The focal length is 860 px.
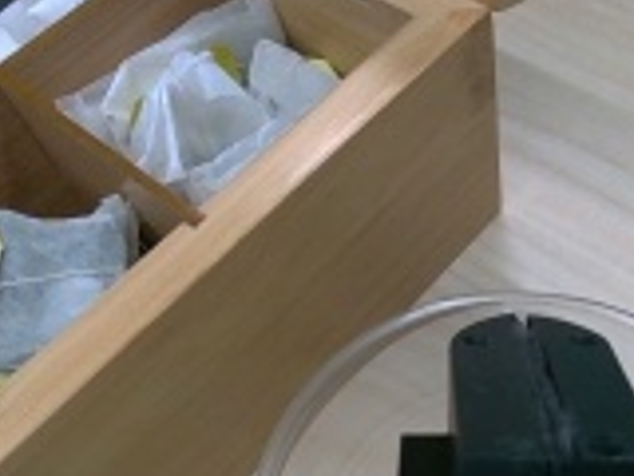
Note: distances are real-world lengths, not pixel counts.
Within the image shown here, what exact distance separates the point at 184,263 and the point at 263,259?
0.017 meters

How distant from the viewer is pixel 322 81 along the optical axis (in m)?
0.225

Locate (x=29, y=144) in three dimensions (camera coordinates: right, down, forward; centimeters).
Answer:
(-6.8, -2.2, 22.3)

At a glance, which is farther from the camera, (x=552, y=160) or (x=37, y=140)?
(x=552, y=160)

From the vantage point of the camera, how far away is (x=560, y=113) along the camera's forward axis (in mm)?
270

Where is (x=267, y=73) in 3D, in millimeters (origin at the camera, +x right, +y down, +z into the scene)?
(-12, -41, 229)

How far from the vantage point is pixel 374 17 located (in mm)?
209

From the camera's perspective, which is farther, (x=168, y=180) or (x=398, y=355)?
(x=398, y=355)

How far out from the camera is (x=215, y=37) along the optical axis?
0.230m

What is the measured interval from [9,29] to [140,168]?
8.3 centimetres

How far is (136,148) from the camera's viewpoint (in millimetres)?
193

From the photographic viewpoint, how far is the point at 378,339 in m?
0.230

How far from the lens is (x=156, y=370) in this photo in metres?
0.171

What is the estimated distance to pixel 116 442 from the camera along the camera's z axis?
172 mm

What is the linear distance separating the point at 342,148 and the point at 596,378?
0.097 m

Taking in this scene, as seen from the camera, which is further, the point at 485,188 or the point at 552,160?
the point at 552,160

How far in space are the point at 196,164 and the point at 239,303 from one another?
3.6cm

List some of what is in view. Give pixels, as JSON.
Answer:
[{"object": "clear round glass", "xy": [362, 430]}]
